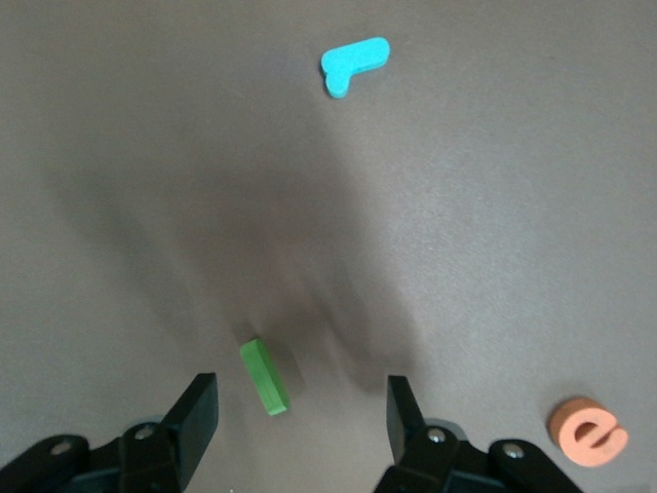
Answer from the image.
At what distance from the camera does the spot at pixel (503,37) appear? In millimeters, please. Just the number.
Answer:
152
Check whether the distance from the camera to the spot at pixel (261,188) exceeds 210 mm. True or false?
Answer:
false
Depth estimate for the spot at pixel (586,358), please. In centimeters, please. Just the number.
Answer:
16
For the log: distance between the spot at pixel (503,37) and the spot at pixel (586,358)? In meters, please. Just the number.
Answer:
0.13
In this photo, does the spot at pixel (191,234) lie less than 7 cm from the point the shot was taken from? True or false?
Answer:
false
